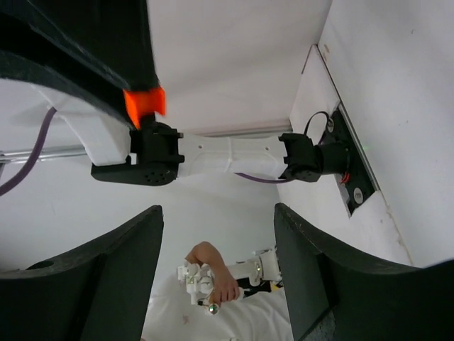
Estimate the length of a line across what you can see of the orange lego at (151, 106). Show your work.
Real size ≈ 1.8 cm
Edges: (126, 109), (166, 105)
Apparent size = √((166 − 126)² + (109 − 105)²) = 40 px
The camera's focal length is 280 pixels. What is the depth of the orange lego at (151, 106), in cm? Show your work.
Depth = focal length × real size ÷ apparent size = 280 × 1.8 ÷ 40 = 12.6 cm
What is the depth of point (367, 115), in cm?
48.4
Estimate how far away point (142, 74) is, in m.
0.125
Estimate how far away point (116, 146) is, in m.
0.393
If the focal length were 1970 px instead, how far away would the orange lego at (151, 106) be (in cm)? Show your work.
Depth = focal length × real size ÷ apparent size = 1970 × 1.8 ÷ 40 = 88.7 cm
